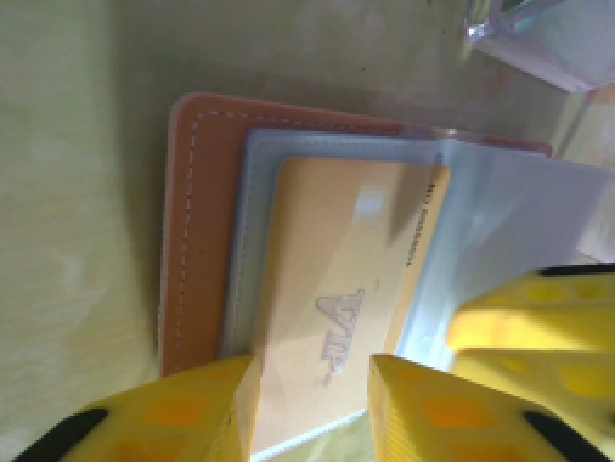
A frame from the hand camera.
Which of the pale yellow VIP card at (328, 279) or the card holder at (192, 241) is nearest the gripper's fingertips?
The pale yellow VIP card

